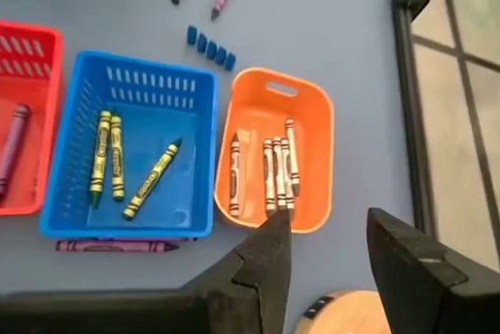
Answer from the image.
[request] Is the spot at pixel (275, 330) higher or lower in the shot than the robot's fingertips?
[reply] The spot at pixel (275, 330) is lower in the shot.
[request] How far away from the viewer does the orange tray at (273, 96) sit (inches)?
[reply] It's 13.5 inches away.
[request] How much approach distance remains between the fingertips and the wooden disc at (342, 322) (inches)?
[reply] 5.0 inches.
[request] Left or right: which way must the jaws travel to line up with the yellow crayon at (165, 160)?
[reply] For the yellow crayon at (165, 160), it's left.
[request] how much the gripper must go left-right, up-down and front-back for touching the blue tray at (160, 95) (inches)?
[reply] 5.7 inches to the left, 0.8 inches up and 8.6 inches forward, relative to the hand.
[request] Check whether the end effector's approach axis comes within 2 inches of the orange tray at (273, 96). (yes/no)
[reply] Yes
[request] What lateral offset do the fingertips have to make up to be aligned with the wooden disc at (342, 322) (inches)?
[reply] Roughly 1.2 inches to the right.
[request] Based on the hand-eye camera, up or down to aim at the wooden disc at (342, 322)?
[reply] It has to go down to point at the wooden disc at (342, 322).
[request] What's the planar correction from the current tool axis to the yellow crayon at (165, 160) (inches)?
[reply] To line the gripper up with the yellow crayon at (165, 160) in its own frame, it should move 5.4 inches to the left and 1.4 inches down.
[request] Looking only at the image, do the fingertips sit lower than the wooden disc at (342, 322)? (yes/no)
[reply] No.
